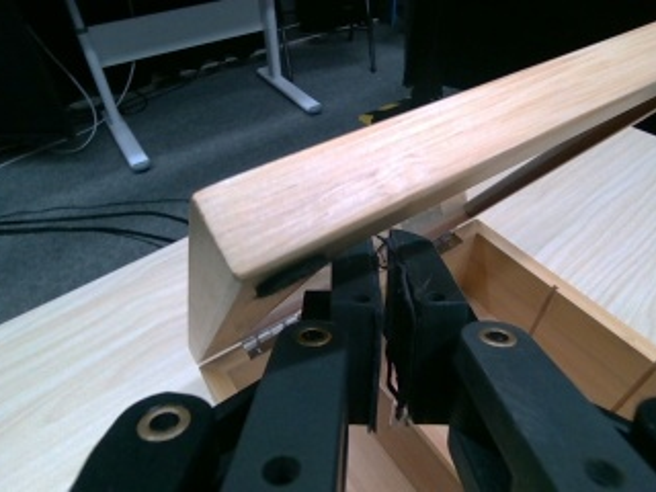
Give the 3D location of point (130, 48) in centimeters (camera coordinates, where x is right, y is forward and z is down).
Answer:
(-77.8, 176.5, -78.0)

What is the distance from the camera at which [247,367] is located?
0.27 metres

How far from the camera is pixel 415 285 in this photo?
0.08 metres

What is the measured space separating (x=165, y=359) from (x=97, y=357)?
0.178 ft

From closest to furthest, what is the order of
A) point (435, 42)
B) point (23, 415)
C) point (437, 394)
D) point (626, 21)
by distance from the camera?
point (437, 394)
point (23, 415)
point (626, 21)
point (435, 42)

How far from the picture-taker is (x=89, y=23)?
1.69 meters

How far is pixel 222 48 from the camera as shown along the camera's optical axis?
2.36m

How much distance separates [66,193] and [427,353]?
5.785 feet

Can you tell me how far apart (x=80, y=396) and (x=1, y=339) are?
100mm

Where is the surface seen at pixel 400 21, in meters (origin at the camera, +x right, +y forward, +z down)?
(0.436, 2.636, -1.341)

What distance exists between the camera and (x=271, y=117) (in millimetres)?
1924

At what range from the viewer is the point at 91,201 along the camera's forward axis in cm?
152.2

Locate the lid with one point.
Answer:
[437, 154]

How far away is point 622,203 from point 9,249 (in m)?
1.56

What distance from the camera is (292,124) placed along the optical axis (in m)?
1.88

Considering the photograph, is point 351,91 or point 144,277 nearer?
point 144,277

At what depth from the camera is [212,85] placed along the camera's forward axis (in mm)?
2184

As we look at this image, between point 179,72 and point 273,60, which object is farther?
point 179,72
